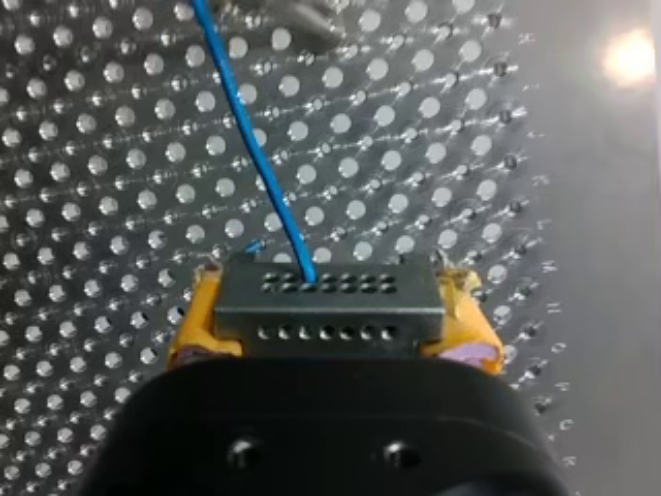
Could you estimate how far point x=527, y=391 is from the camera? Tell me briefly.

Point x=527, y=391 sits about 30.3 centimetres away.

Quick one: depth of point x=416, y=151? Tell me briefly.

The depth is 28.2 centimetres.

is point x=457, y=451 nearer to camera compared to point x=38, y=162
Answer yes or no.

Yes

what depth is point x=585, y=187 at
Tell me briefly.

Estimated at 27.6 centimetres.

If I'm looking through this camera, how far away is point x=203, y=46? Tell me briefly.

The depth is 28.3 centimetres.

